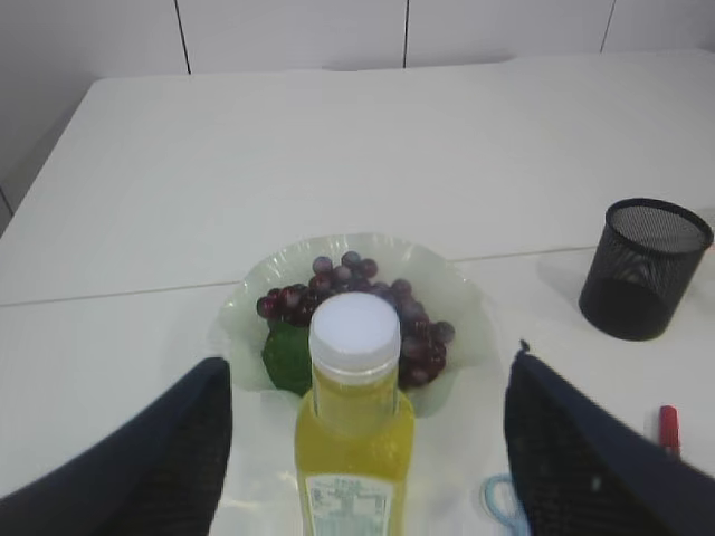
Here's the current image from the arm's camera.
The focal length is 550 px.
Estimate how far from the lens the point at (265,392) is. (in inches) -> I'd say 16.2 in.
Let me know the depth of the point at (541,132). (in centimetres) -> The camera is 83.0 cm from the point at (541,132).
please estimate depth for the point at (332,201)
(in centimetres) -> The point at (332,201) sits about 68.3 cm away.
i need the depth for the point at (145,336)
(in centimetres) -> Depth: 50.6 cm.
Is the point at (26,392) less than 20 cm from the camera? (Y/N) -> N
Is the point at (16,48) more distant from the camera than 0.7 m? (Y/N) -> Y
